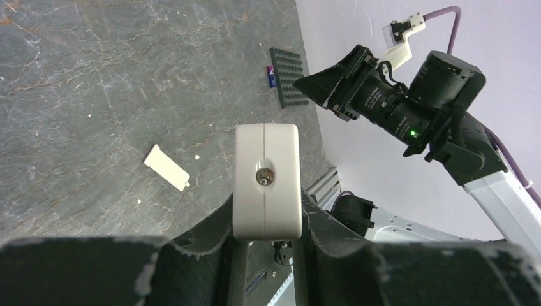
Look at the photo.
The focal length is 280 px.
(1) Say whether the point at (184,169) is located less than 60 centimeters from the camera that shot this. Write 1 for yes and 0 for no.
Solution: 1
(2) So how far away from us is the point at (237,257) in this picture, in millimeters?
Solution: The depth is 90 millimeters.
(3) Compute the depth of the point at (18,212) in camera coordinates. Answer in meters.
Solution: Close to 0.205 meters.
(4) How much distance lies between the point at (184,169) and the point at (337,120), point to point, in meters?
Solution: Estimated: 0.553 meters.
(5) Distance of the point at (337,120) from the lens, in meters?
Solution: 0.796 meters or so.
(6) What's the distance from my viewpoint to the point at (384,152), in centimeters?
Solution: Maybe 75.9 centimeters.
